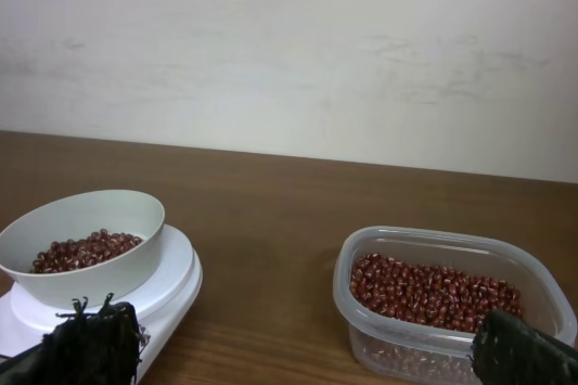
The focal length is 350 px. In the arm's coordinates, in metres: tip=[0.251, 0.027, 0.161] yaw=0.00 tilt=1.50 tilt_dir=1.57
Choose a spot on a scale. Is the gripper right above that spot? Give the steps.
Scale: pixel (8, 326)
Going straight down, the gripper lands: below the image
Gap right in the image ≈ -0.235 m
Gap up in the image ≈ 0.121 m
Image right, in the arm's axes = (cos(yaw), sin(yaw)) = (cos(0.00), sin(0.00)) = (1.000, 0.000)
Image up, in the arm's axes = (-sin(yaw), cos(yaw)) = (0.000, 1.000)
Move = gap right · image right + gap up · image up = -0.235 · (1.000, 0.000) + 0.121 · (0.000, 1.000) = (-0.235, 0.121) m
New position = tip + move = (0.251, 0.027) + (-0.235, 0.121) = (0.016, 0.148) m
Length of the move = √((-0.235)² + 0.121²) = 0.264 m
Lined up (within 0.02 m)? 0.264 ≥ 0.02, so no
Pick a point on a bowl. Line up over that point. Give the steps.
Bowl: pixel (121, 210)
Going straight down, the gripper lands: below the image
Gap right in the image ≈ -0.184 m
Gap up in the image ≈ 0.222 m
Image right, in the arm's axes = (cos(yaw), sin(yaw)) = (cos(0.00), sin(0.00)) = (1.000, 0.000)
Image up, in the arm's axes = (-sin(yaw), cos(yaw)) = (0.000, 1.000)
Move = gap right · image right + gap up · image up = -0.184 · (1.000, 0.000) + 0.222 · (0.000, 1.000) = (-0.184, 0.222) m
New position = tip + move = (0.251, 0.027) + (-0.184, 0.222) = (0.067, 0.249) m
Length of the move = √((-0.184)² + 0.222²) = 0.288 m
Lined up already (within 0.02 m)? 0.288 ≥ 0.02, so no
